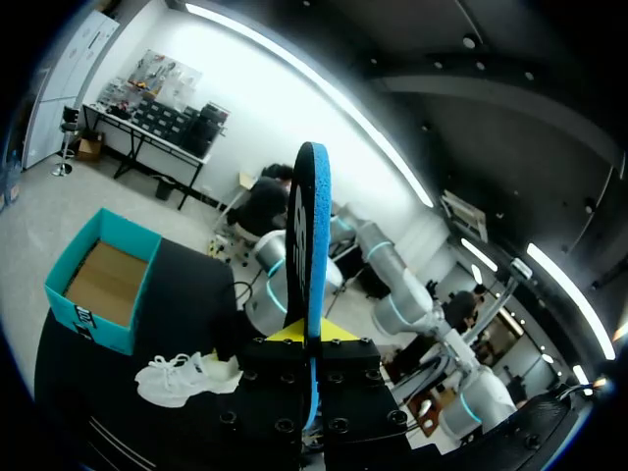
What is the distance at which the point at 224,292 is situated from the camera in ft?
2.70

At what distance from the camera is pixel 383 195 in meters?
4.05

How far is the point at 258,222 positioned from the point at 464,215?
3632 millimetres

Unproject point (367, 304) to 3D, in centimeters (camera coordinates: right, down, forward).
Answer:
(105.9, 127.9, 392.2)

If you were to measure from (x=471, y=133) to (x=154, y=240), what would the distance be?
11.790ft

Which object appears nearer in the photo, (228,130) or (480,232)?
(228,130)

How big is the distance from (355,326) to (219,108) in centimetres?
363.1

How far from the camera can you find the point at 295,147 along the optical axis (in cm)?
297.4

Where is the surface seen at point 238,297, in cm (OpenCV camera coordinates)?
(-75.7, 57.1, 192.6)

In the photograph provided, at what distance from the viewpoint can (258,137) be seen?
269.0cm

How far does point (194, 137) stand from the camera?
199.6cm

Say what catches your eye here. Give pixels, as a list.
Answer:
- teal box [98,284]
- shoe [182,378]

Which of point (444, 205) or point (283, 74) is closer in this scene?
point (283, 74)

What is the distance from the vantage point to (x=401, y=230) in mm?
4776

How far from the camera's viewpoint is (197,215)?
2.63 metres

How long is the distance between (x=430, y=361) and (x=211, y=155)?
129.16 inches

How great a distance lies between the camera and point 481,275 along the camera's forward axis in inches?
201.09

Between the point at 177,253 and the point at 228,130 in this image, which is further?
the point at 228,130
